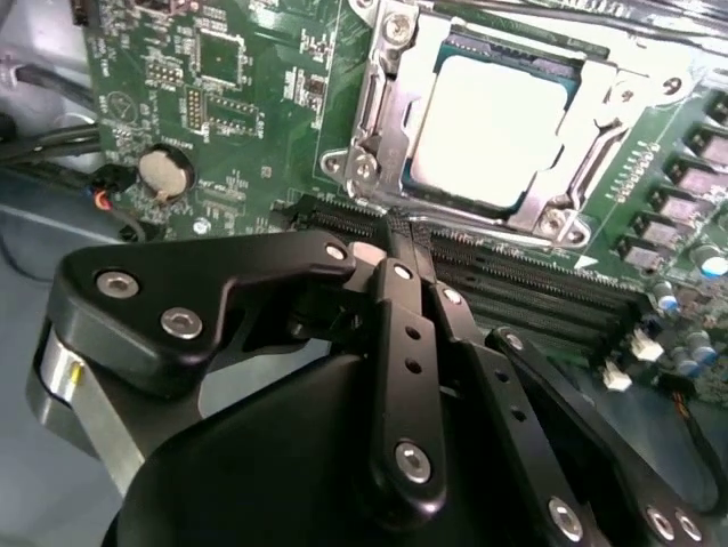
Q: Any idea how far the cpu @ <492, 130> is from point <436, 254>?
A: That's roughly 5.6 centimeters.
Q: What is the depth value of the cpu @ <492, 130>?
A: I'd estimate 14.2 centimeters.
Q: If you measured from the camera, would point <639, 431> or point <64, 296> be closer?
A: That's point <64, 296>.
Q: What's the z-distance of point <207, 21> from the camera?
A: 14.6 centimeters, roughly.
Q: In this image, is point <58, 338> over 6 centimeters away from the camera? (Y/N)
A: Y
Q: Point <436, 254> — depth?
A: 18.2 centimeters or so.
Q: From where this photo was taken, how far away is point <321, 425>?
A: I'd say 7.1 centimeters.
